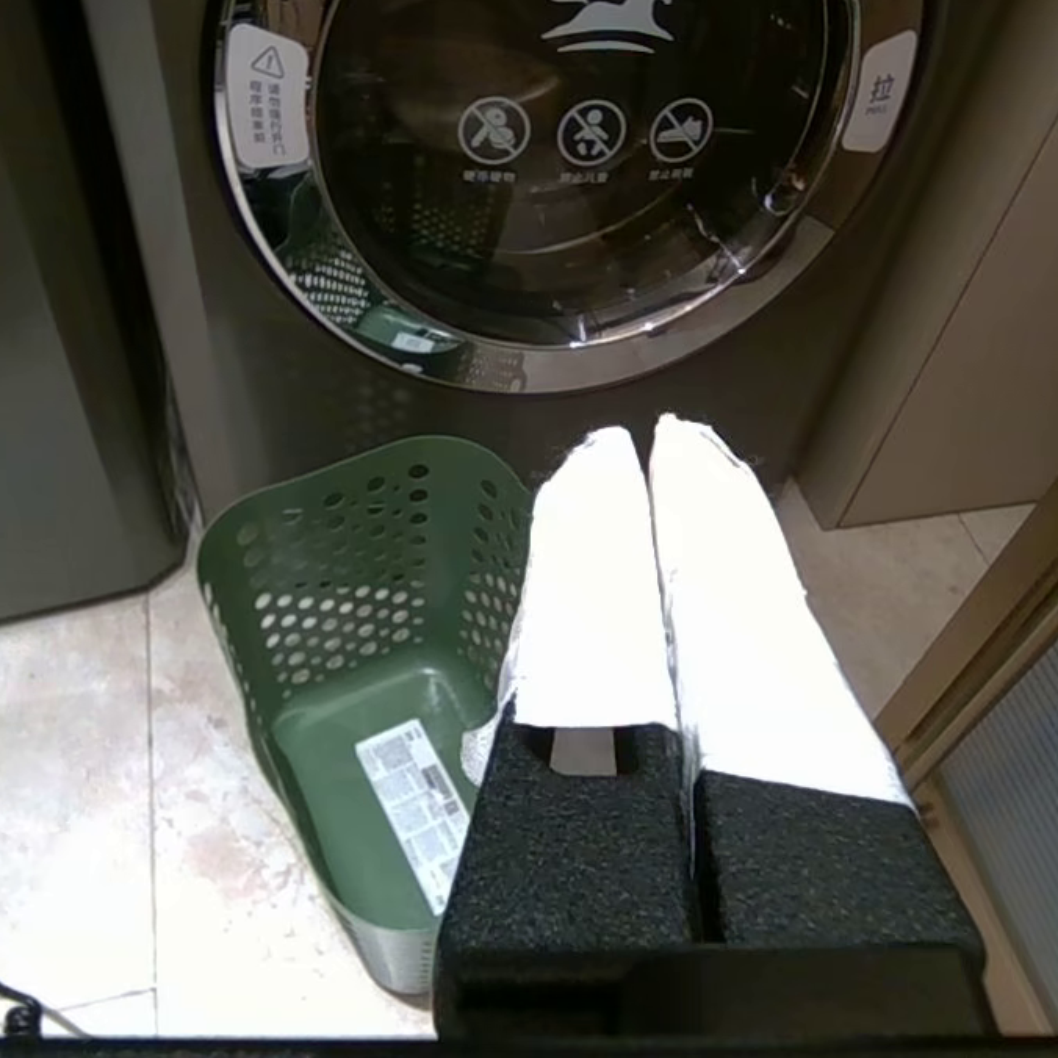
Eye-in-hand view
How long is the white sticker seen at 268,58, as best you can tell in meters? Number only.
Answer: 0.091
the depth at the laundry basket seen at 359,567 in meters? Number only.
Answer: 0.934
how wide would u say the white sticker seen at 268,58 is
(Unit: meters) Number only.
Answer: 0.051
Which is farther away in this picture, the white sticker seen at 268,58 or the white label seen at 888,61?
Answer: white label
